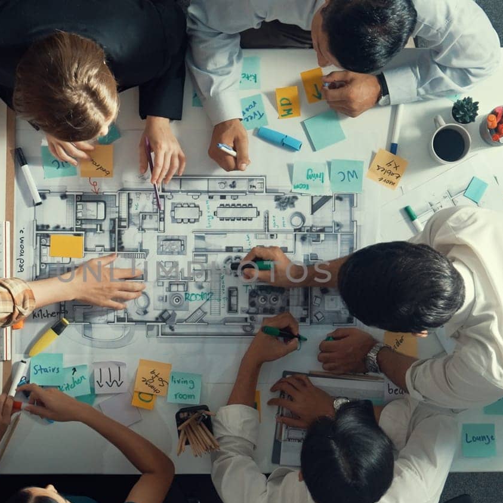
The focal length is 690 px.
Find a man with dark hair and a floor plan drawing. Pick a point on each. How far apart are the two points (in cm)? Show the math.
Man with dark hair: at (334, 457), depth ≈ 132.9 cm
Floor plan drawing: at (201, 250), depth ≈ 152.3 cm
Offset in the image plane ≈ 47.2 cm
Depth offset = 152.3 − 132.9 = 19.4 cm
Distance = √(offset in the image plane² + depth offset²) = √(47.2² + 19.4²) = 51.0 cm
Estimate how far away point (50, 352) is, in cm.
151.4
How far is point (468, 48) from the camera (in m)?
1.427
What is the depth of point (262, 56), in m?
1.535
